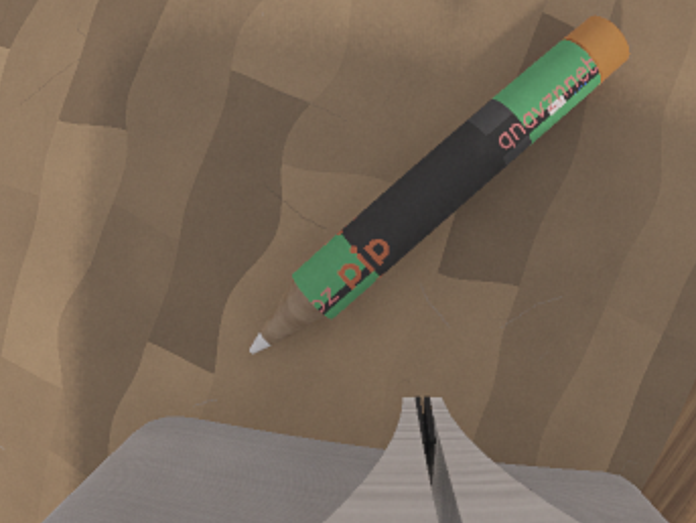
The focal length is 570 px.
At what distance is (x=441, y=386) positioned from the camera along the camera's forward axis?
177 mm

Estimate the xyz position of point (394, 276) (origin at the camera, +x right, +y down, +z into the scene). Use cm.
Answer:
(1.4, 0.5, 17.5)

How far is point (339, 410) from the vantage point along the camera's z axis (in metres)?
0.179

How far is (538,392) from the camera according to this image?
17.6cm

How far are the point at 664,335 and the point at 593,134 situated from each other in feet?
0.236

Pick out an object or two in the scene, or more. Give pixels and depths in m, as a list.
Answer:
- marker (447,179): 0.154 m

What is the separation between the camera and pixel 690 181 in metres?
0.168

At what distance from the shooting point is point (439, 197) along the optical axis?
0.508ft

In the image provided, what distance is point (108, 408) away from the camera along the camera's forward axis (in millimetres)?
183

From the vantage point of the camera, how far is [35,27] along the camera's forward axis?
17.2 centimetres

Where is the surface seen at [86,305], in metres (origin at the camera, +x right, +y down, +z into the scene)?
(-0.089, 0.014, 0.180)

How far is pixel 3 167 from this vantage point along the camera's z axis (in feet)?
0.580
